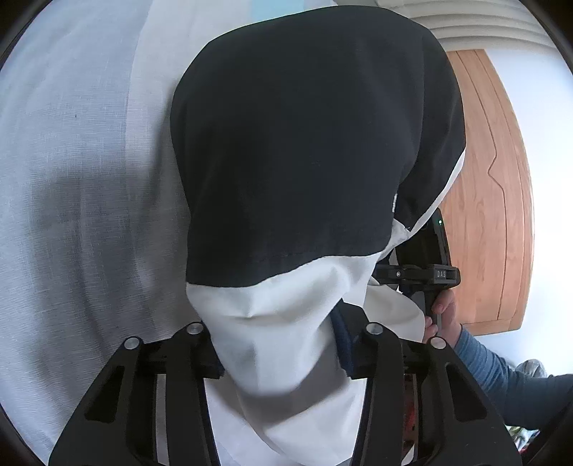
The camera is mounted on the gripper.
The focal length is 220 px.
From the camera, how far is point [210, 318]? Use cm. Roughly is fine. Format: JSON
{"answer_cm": 7}
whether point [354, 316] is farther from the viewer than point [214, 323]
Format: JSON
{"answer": true}
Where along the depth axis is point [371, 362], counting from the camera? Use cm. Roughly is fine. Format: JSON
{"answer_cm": 7}
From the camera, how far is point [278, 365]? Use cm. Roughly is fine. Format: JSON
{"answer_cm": 7}
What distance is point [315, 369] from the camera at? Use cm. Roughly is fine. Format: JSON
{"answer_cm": 8}
